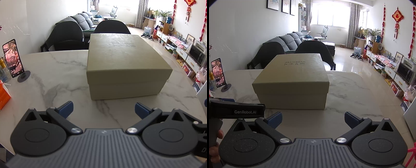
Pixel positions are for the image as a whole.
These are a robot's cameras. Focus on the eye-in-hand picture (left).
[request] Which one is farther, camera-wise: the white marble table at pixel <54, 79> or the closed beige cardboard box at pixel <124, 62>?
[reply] The white marble table sits farther back.
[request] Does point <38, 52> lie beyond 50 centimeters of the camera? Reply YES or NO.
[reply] YES
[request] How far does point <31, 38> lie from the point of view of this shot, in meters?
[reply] 0.686 meters or so.
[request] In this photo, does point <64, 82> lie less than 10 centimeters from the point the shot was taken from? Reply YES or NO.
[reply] NO
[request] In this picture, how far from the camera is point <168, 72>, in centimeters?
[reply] About 24.3 centimeters from the camera.
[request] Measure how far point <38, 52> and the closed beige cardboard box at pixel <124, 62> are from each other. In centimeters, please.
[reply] Around 102.6 centimeters.
